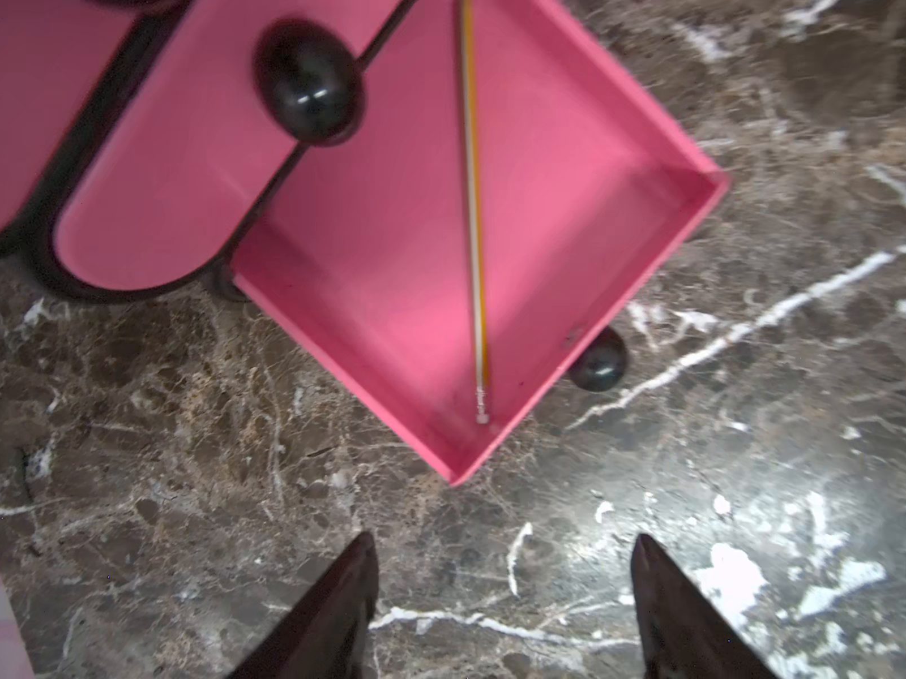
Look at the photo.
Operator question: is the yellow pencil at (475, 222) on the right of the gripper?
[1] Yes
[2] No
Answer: 2
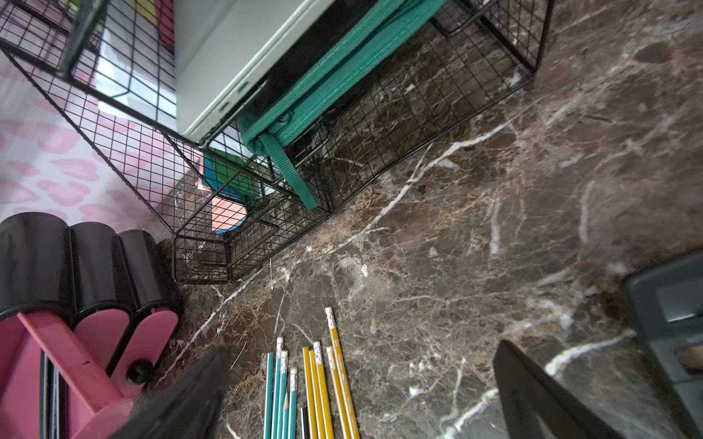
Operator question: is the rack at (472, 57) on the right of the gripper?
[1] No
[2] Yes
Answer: 2
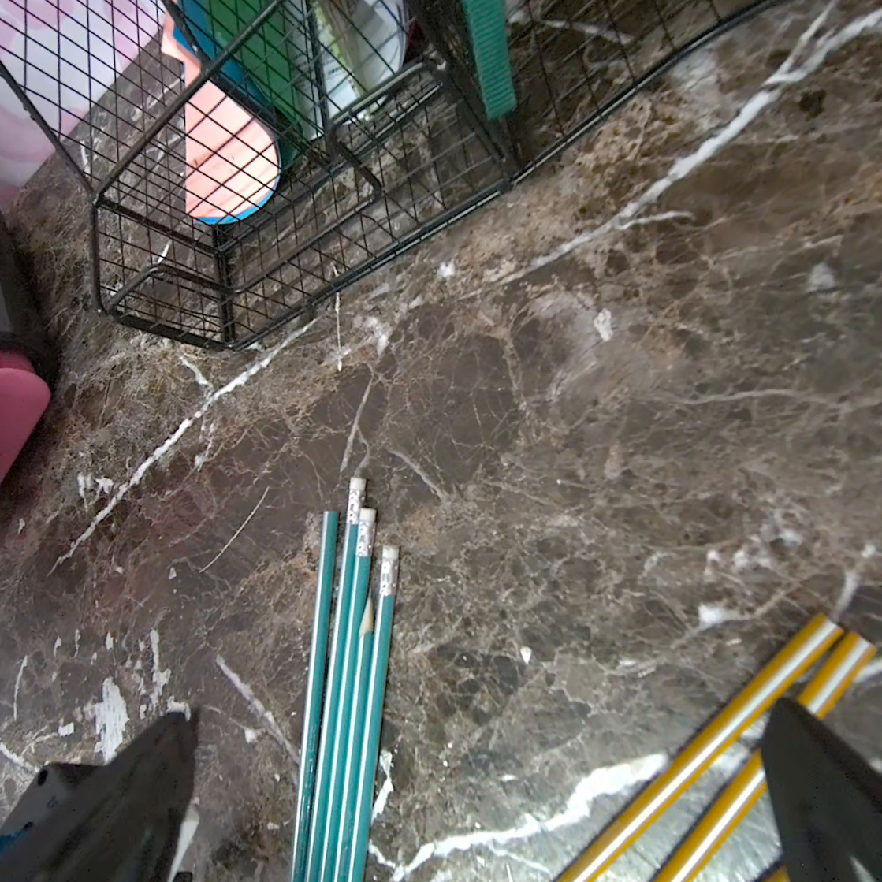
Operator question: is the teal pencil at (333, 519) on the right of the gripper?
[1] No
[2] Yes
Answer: 1
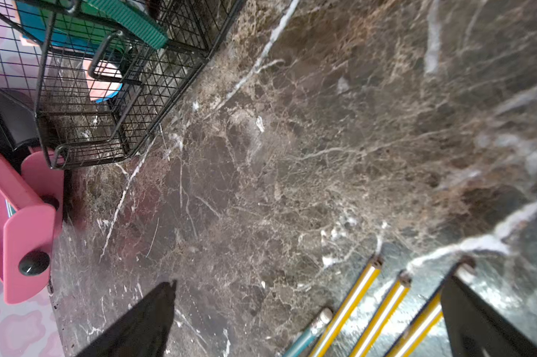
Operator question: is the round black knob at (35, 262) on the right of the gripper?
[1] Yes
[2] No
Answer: 2
